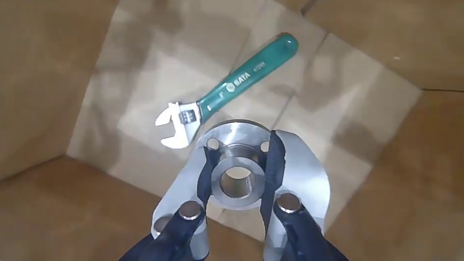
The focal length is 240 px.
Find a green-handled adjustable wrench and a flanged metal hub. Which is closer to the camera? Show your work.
Green-handled adjustable wrench: at (225, 91), depth: about 22.2 cm
Flanged metal hub: at (235, 184), depth: about 13.1 cm
Compare the depths: 13.1 < 22.2
Closer to the camera: flanged metal hub
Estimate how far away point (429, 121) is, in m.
0.207
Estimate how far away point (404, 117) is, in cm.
23.8
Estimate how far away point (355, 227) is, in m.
0.231
